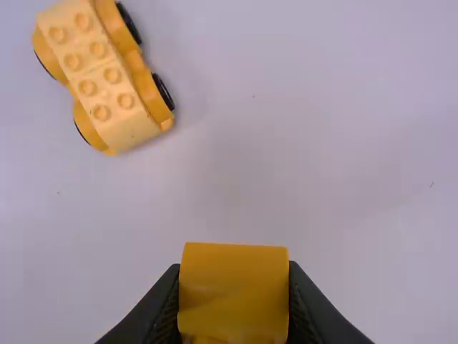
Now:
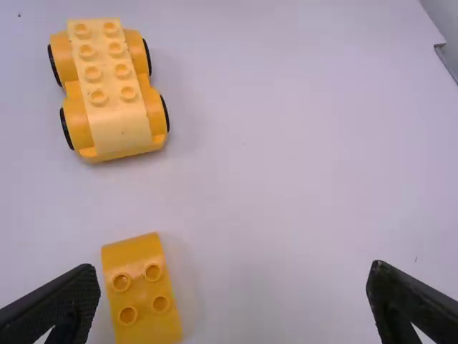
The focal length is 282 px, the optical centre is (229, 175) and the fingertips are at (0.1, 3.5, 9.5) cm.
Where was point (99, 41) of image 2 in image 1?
[79, 44]
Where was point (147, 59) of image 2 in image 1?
[130, 32]
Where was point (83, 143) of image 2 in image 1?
[101, 147]
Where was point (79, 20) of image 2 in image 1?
[49, 19]
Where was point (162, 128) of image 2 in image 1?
[165, 112]
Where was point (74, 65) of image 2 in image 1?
[65, 75]
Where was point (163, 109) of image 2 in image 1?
[160, 94]
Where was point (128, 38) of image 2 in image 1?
[100, 12]
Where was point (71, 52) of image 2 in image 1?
[57, 61]
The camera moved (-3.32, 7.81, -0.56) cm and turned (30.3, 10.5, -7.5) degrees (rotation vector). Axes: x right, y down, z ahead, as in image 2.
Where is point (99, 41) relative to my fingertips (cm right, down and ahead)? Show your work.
In image 1: (79, 44)
Lens distortion: small
Without the rotation = (79, 44) rotated by (-30.3, -10.5, 7.5) degrees = (37, 175)
Shift in y = 175 - 41 = 134 px
Pixels from centre = 175 - 175 = 0 px
Depth = (focal length * move down - pixels from centre * move ahead) / shift = (282 * 7.81 - 0 * (-0.56)) / 134 = (2202.42 - 0) / 134 = 2202.42 / 134 = 16.4 cm
Right of the camera ≈ -7.7 cm
Down from the camera ≈ -7.9 cm
Offset = (right, down, depth) - fingertips = (-7.7, -7.9, 16.4) - (0.1, 3.5, 9.5) = (-7.8, -11.4, 6.9) cm
Between the fingers? no
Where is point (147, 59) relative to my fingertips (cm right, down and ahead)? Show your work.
In image 1: (130, 32)
Lens distortion: small
Without the rotation = (130, 32) rotated by (-30.3, -10.5, 7.5) degrees = (93, 174)
Shift in y = 174 - 59 = 115 px
Pixels from centre = 174 - 175 = -1 px
Depth = (focal length * move down - pixels from centre * move ahead) / shift = (282 * 7.81 - (-1) * (-0.56)) / 115 = (2202.42 - 0.56) / 115 = 2201.86 / 115 = 19.1 cm
Right of the camera ≈ -5.7 cm
Down from the camera ≈ -7.9 cm
Offset = (right, down, depth) - fingertips = (-5.7, -7.9, 19.1) - (0.1, 3.5, 9.5) = (-5.8, -11.4, 9.6) cm
Between the fingers? no
